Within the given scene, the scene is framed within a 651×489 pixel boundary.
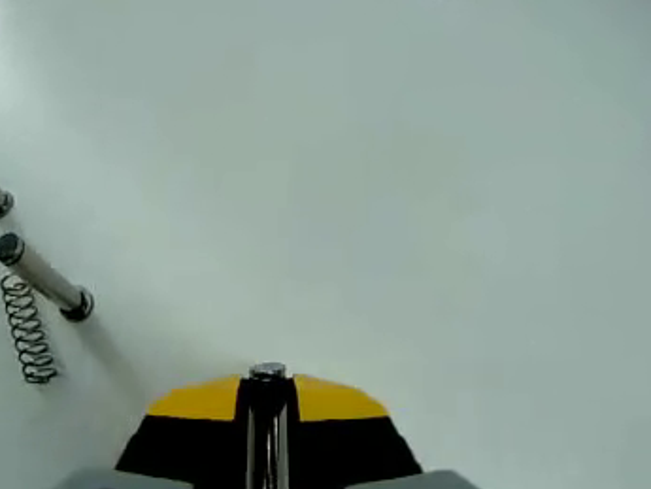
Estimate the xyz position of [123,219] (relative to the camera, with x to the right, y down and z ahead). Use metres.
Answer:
(-0.096, -0.010, 0.172)

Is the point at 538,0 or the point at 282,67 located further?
the point at 538,0

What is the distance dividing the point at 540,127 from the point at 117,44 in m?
0.30

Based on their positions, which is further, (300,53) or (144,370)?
(300,53)

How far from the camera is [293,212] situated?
18.4 centimetres

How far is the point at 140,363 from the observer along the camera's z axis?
0.475 ft

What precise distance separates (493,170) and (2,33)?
0.42 meters

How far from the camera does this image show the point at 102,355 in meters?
0.14

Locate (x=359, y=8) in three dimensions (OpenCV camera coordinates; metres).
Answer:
(0.032, -0.183, 0.273)

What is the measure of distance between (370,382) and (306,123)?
0.14 meters

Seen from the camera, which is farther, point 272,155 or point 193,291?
point 272,155

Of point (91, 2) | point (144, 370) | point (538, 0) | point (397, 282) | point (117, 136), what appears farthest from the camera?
point (538, 0)

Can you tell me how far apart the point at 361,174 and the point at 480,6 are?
24.2 cm

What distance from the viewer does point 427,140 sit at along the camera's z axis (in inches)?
8.38

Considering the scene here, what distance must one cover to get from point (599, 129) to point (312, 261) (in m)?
0.24

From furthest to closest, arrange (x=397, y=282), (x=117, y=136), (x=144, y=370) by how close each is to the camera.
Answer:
1. (x=117, y=136)
2. (x=397, y=282)
3. (x=144, y=370)

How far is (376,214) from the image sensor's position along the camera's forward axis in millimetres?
188

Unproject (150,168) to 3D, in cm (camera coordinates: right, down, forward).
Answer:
(-9.0, -3.8, 18.7)

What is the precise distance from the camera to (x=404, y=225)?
187 mm

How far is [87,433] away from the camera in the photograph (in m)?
0.13

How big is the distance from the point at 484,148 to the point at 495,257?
7.0 centimetres

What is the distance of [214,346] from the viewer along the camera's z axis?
0.15m

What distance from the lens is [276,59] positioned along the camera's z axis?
234mm
